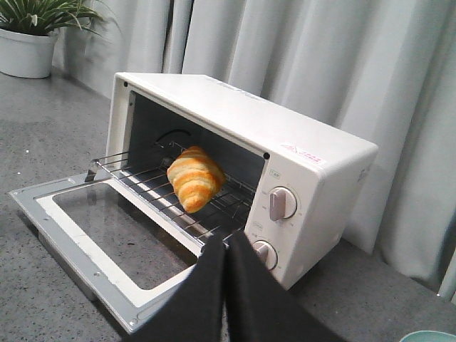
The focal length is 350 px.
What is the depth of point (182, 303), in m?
0.07
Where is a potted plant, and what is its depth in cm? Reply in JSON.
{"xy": [30, 23], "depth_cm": 98.7}
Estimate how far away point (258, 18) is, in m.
0.68
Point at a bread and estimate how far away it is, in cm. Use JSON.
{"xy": [197, 178], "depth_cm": 47.7}
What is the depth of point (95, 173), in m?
0.55
